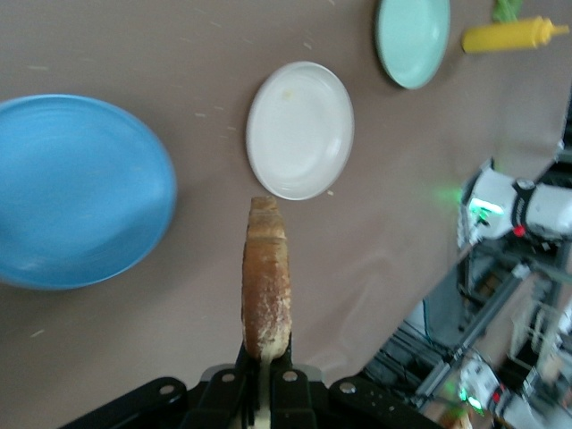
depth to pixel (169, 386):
10.9 cm.
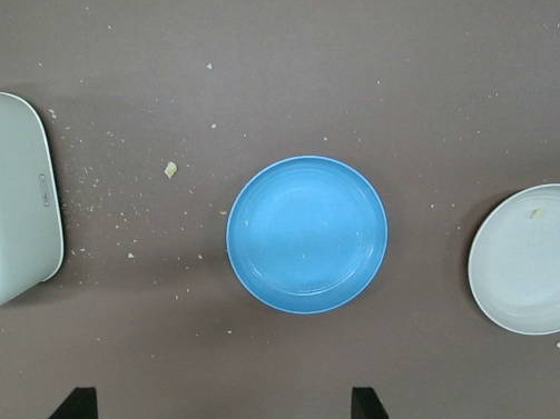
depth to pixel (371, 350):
58.7 cm.
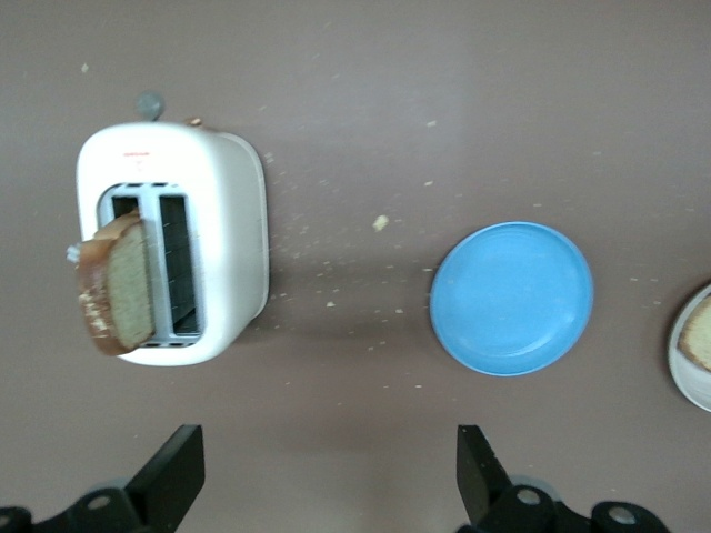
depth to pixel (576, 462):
60.5 cm.
